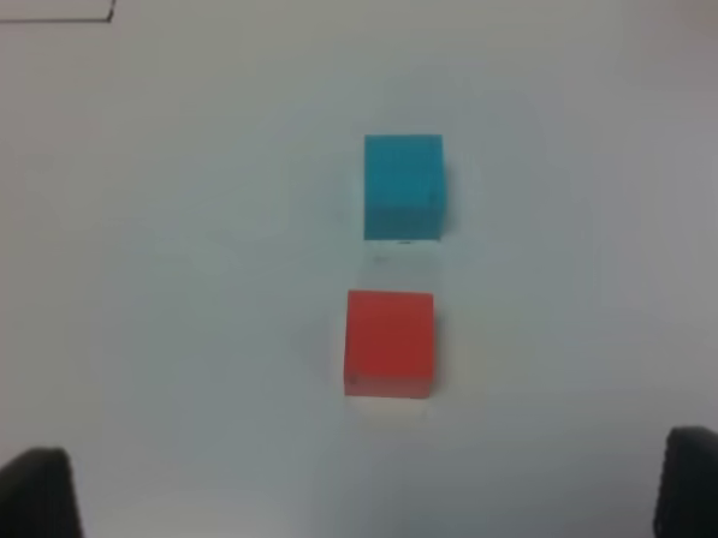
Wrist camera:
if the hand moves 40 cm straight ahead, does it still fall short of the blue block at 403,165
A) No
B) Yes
A) No
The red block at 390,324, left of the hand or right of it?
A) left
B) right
B) right
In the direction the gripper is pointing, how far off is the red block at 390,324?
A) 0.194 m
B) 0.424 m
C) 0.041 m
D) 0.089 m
A) 0.194 m
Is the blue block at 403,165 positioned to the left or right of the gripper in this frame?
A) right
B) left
A) right
